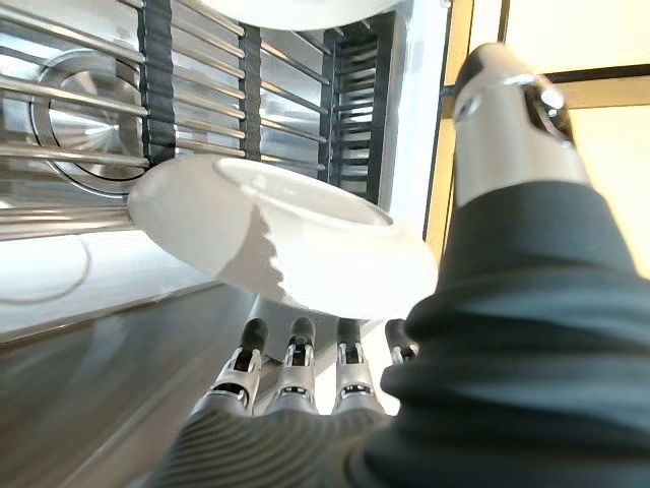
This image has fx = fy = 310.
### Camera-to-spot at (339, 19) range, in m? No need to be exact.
0.28 meters.

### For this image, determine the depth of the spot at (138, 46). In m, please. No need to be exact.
0.20 meters.

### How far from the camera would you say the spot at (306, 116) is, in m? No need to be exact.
0.34 meters.

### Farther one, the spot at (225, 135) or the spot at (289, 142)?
The spot at (289, 142).

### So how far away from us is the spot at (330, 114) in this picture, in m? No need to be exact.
0.36 meters.

